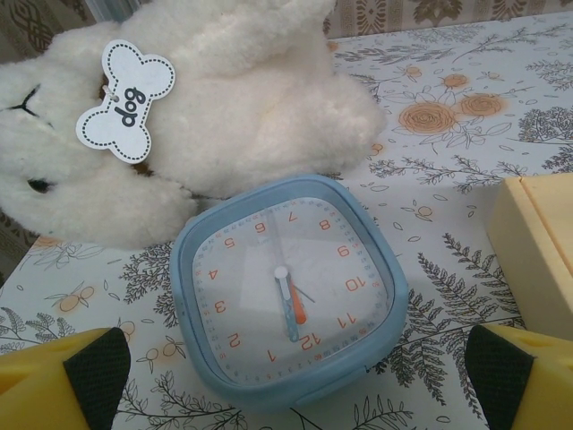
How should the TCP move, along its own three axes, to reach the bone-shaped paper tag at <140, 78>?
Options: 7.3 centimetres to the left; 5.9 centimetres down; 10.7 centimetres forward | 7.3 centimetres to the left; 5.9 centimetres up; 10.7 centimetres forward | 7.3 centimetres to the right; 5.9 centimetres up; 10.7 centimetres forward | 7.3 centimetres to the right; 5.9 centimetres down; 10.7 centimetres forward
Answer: 7.3 centimetres to the left; 5.9 centimetres up; 10.7 centimetres forward
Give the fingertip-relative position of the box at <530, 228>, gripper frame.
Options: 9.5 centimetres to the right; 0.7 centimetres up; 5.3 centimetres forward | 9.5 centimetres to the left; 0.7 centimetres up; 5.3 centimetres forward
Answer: 9.5 centimetres to the right; 0.7 centimetres up; 5.3 centimetres forward
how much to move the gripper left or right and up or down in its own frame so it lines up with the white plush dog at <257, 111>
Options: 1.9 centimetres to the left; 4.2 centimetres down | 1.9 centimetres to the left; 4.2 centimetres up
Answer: 1.9 centimetres to the left; 4.2 centimetres up
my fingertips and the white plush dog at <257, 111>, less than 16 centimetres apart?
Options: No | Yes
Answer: Yes
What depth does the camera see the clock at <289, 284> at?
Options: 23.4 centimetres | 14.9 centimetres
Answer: 14.9 centimetres
